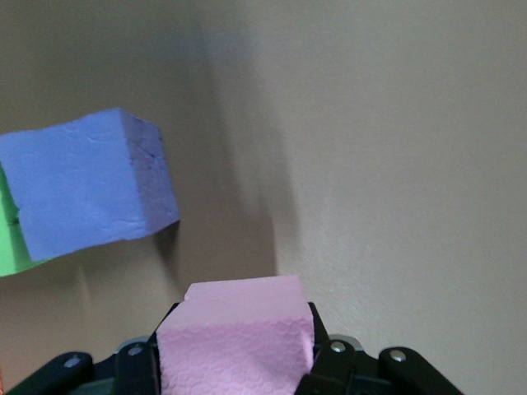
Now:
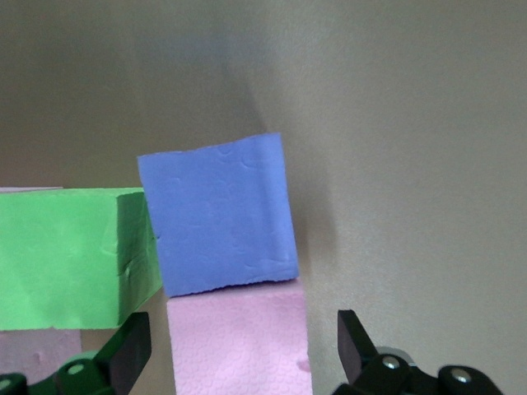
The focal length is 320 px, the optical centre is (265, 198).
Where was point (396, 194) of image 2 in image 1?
[273, 163]
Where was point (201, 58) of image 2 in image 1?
[82, 49]
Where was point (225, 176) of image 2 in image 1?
[74, 150]
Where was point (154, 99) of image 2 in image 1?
[42, 89]
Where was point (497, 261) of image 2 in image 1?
[371, 218]
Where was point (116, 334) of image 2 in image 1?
on the gripper
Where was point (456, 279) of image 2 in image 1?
[336, 237]
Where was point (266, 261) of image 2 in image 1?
[118, 222]
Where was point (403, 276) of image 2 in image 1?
[287, 238]
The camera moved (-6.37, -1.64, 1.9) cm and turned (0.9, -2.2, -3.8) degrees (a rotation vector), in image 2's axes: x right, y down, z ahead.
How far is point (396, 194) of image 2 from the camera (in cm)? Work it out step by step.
Match in image 1: (273, 163)
Lens distortion: small
Corrected for the turn = (273, 163) rotated by (-0.9, 2.2, 3.8) degrees = (287, 169)
Shift in x = 287 - 396 = -109 px
Pixels from centre = 287 - 265 = 22 px
Depth = (focal length * move right - pixels from centre * move ahead) / shift = (320 * (-6.37) - 22 * 1.9) / (-109) = (-2038.4 - 41.8) / (-109) = -2080.2 / (-109) = 19.1 cm
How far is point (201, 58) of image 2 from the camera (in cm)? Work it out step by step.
Match in image 1: (82, 49)
Lens distortion: small
Corrected for the turn = (82, 49) rotated by (-0.9, 2.2, 3.8) degrees = (109, 47)
Shift in x = 109 - 201 = -92 px
Pixels from centre = 109 - 265 = -156 px
Depth = (focal length * move right - pixels from centre * move ahead) / shift = (320 * (-6.37) - (-156) * 1.9) / (-92) = (-2038.4 - (-296.4)) / (-92) = -1742 / (-92) = 18.9 cm
